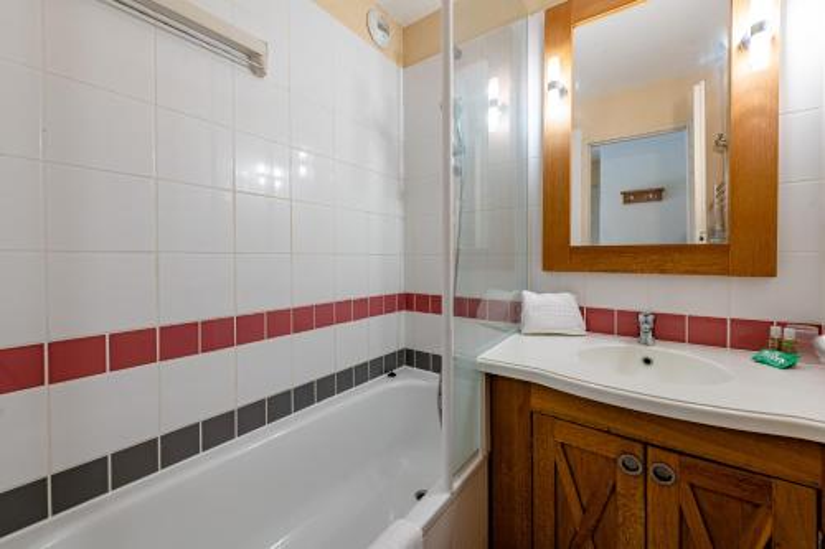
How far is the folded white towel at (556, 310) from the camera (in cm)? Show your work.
Opposite edges: (520, 318), (584, 320)
Actual size: about 23.6 cm
Apparent size = sqrt((584 - 520)^2 + (320 - 318)^2) = 64 px
Focal length: about 340 px
Depth = focal length * actual size / apparent size = 340 * 23.6 / 64 = 125.4 cm
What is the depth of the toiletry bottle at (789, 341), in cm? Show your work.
Opposite edges: (791, 327), (788, 352)
Actual size: about 7.1 cm
Apparent size = sqrt((791 - 788)^2 + (352 - 327)^2) = 25 px
Depth = focal length * actual size / apparent size = 340 * 7.1 / 25 = 96.6 cm
